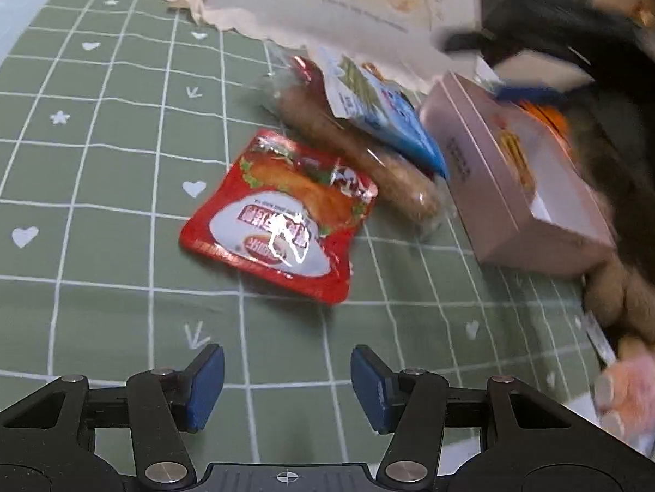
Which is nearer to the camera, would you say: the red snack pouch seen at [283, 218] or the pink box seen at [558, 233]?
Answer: The red snack pouch is closest.
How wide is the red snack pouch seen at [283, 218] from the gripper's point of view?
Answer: Around 3.3 in, I'd say.
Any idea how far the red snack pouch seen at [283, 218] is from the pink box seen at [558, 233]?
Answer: Roughly 9.5 in.
